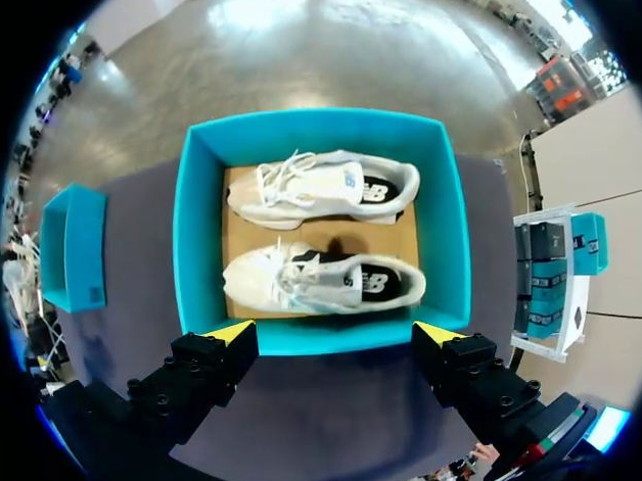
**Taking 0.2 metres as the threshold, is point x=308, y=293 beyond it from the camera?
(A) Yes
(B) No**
A

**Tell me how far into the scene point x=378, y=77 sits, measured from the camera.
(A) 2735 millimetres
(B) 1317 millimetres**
B

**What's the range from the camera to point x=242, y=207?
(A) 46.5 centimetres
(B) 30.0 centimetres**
B

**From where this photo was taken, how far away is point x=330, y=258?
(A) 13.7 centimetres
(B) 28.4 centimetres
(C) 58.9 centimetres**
B

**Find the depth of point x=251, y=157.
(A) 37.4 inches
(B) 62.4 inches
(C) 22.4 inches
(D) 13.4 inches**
D

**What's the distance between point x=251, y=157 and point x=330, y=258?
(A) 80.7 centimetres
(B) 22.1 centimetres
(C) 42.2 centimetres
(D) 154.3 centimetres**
B

